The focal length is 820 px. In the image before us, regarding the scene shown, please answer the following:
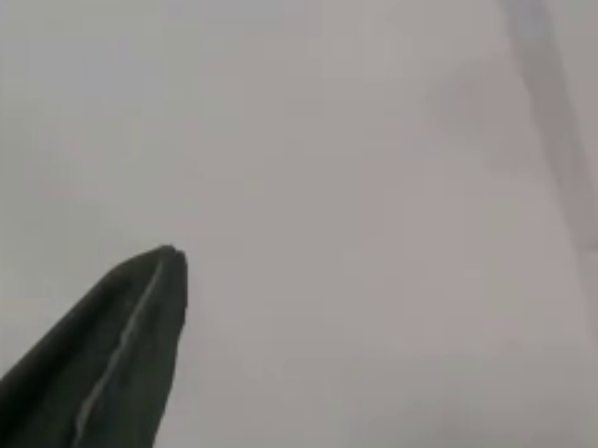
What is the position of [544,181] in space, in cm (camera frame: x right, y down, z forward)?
(10.0, -1.8, 32.8)

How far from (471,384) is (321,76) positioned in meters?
0.21

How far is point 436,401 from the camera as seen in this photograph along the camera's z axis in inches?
17.91

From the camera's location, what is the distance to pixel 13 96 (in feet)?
1.17

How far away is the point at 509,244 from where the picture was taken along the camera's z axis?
0.35m

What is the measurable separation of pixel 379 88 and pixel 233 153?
0.236 ft

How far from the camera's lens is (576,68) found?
0.950 ft

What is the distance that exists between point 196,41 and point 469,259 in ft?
0.49

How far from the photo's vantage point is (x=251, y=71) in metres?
0.32

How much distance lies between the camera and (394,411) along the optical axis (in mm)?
470

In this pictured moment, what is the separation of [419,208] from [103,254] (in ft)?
0.53

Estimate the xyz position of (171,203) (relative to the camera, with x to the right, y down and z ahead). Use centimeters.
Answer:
(-5.5, -0.8, 38.1)

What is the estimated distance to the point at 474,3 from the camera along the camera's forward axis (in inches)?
11.03

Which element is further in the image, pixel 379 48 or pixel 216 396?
pixel 216 396

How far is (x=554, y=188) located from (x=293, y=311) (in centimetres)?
15.3

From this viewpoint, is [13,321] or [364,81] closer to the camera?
[364,81]

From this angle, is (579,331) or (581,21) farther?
(579,331)

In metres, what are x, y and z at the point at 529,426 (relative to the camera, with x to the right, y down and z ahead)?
(0.133, 0.117, 0.454)

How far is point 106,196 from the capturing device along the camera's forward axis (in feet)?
1.27

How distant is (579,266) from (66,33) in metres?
0.23

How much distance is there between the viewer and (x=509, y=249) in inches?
14.08
